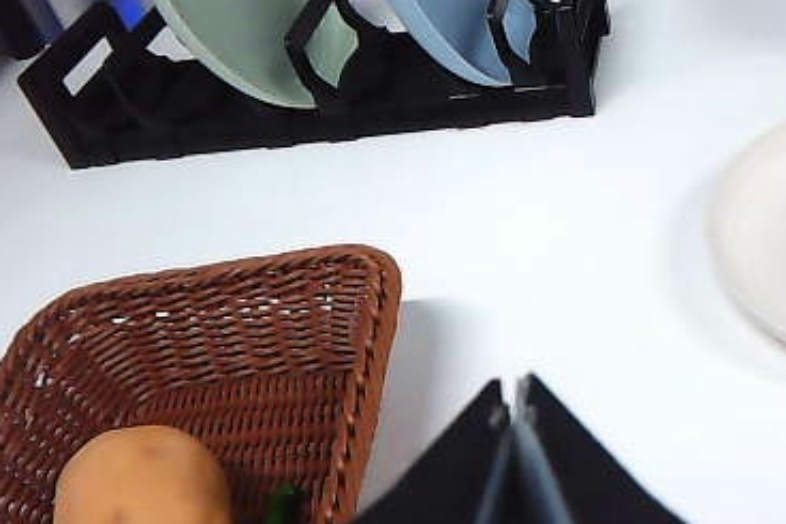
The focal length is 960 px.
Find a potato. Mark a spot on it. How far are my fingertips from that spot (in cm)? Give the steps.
Where the fingertips would meet: at (513, 403), depth ≈ 13.4 cm
Potato: at (144, 499), depth ≈ 35.8 cm
Forward = object depth - fingertip depth = 35.8 - 13.4 = 22.4 cm
Right of the fingertips ≈ -13.7 cm
Down from the fingertips ≈ 7.8 cm
Straight-line distance = √(forward² + right² + down²) = √(22.4² + (-13.7)² + 7.8²) = 27.4 cm
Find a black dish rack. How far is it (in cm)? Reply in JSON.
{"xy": [144, 108], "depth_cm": 70.2}
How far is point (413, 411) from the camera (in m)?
0.458
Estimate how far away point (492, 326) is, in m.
0.493
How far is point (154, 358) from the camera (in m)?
0.485
